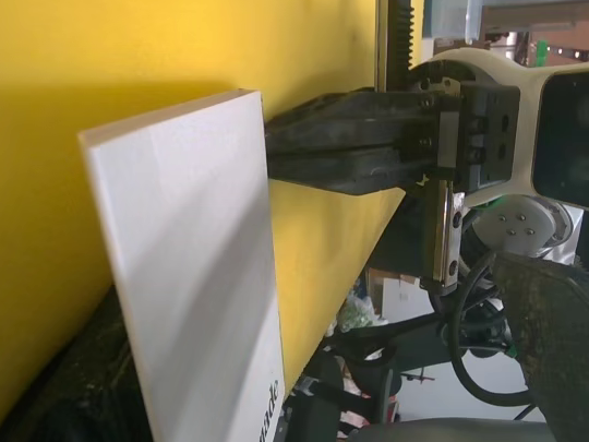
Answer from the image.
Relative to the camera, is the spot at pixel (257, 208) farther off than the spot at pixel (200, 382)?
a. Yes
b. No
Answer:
a
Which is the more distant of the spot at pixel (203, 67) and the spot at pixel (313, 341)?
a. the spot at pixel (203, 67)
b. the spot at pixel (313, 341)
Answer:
b
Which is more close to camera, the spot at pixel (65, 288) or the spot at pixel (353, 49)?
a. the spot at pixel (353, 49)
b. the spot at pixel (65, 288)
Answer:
b
